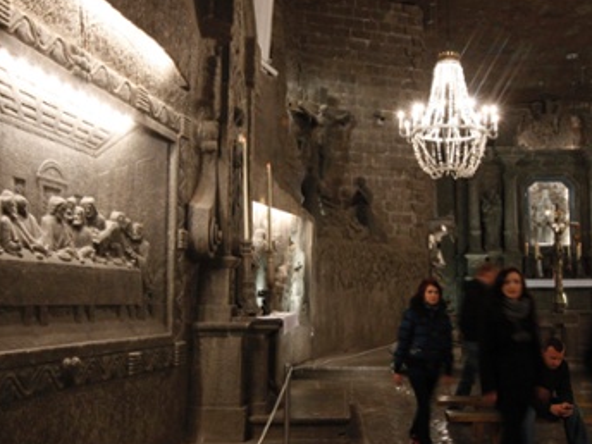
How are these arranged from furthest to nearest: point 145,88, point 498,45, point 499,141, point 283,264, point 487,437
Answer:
point 499,141, point 498,45, point 283,264, point 487,437, point 145,88

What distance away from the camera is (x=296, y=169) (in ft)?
37.5

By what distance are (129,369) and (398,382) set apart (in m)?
1.93

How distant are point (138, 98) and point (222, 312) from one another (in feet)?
6.44

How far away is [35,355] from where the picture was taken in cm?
347

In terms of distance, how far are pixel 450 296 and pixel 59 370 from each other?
1650cm

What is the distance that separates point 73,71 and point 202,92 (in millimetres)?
1953

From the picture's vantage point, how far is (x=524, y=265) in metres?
19.4

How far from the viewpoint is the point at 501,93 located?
2077 cm

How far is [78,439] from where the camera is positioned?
384 cm

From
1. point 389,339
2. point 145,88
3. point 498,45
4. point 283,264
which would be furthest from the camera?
point 498,45

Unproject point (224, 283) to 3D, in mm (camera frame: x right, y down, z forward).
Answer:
(-615, 527, 5697)

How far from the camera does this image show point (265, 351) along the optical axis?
587cm

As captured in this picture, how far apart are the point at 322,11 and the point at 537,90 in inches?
407

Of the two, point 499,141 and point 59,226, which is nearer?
point 59,226

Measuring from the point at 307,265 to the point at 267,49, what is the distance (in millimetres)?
3712

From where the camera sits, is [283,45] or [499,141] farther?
[499,141]

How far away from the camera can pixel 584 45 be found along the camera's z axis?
16.5 meters

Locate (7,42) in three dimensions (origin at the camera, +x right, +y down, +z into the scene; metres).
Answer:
(-1.45, -0.90, 3.34)

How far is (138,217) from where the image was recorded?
476 cm

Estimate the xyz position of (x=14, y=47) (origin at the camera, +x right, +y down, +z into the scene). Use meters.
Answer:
(-1.43, -0.89, 3.39)

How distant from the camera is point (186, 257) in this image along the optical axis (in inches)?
214
